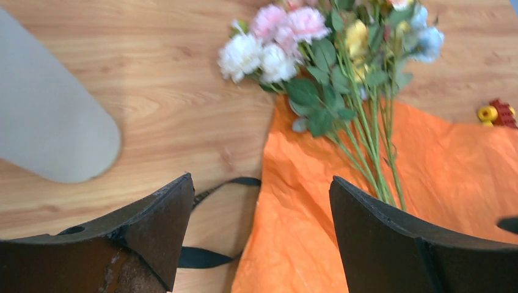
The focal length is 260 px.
Ignoring sideways offset, the yellow bloom at (357, 33) is ahead of the fingertips along the gripper's pointing direction by 293 mm.
The left/right displacement of the yellow bloom at (357, 33) relative to the tool tip is 137 mm to the right.
Compared with the jaws, the pink bloom at (270, 16) is off to the right.
From where the picture was taken, the pink bloom at (270, 16) is about 378 mm away.
Along where the gripper points, the separation between its tips and the black strap at (196, 257) is 17 mm.
I need to move sideways to line up with the black strap at (196, 257), and the move is 80 mm to the left.
